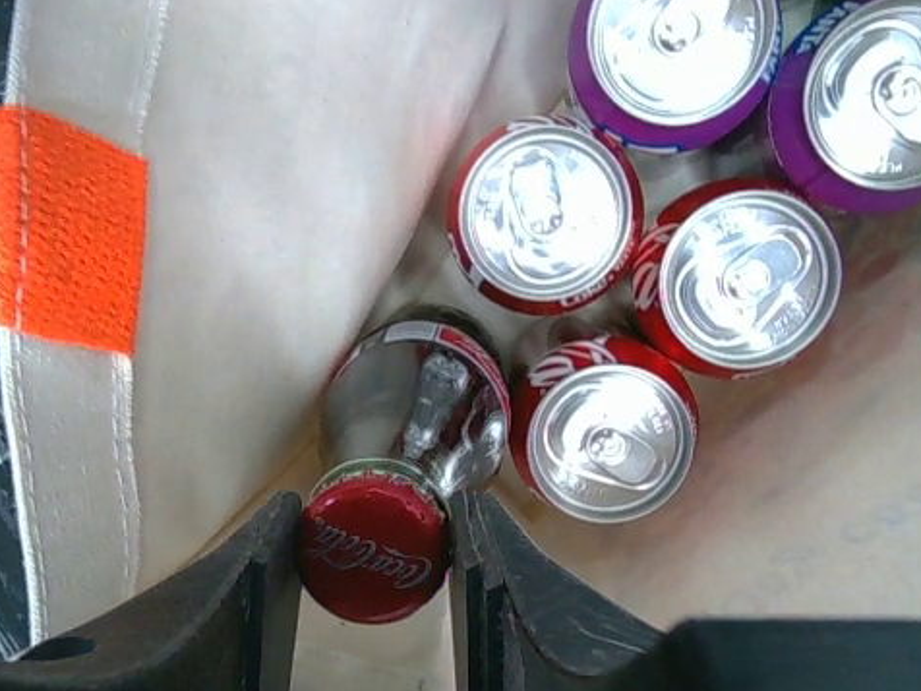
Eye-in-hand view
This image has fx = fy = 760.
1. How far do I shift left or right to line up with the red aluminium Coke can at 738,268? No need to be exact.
4 inches right
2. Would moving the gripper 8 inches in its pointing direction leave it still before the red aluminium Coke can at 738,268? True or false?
false
